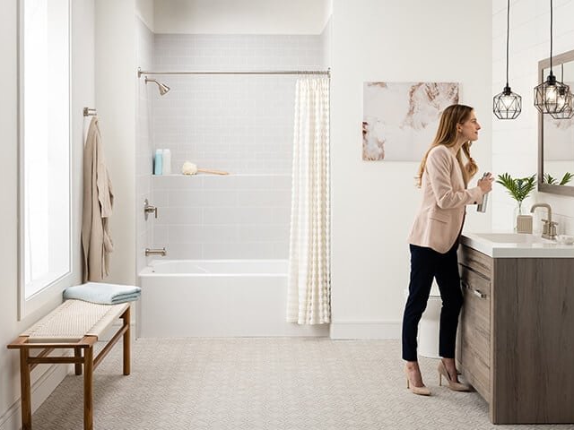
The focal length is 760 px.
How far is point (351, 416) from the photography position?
388 cm

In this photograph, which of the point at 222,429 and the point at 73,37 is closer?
the point at 222,429

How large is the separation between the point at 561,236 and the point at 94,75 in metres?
3.37

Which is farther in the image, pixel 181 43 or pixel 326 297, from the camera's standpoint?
pixel 181 43

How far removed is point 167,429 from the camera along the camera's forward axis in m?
3.68

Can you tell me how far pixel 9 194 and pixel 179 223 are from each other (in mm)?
2955

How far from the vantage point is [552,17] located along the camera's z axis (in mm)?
4204

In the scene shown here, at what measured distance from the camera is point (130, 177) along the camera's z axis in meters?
5.52

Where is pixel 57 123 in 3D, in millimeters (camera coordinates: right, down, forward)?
(-1386, -556, 4632)

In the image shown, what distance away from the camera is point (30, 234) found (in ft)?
14.4

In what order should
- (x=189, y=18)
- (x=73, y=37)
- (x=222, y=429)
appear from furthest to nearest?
(x=189, y=18) > (x=73, y=37) > (x=222, y=429)

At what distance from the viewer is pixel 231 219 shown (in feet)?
21.6

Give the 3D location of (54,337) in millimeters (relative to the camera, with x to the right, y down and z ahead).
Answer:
(-1105, 581, 3638)

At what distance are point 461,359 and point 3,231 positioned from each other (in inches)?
100

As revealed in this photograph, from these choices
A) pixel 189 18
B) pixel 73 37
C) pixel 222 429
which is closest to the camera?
pixel 222 429

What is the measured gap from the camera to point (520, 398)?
12.2 ft

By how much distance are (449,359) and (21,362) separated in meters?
2.27

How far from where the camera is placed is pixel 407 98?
546cm

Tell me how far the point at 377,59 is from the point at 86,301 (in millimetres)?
2631

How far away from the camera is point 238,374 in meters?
4.64

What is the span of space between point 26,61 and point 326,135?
85.8 inches

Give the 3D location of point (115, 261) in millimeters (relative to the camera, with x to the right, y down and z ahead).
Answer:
(-1243, 334, 5541)

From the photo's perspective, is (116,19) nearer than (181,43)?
Yes
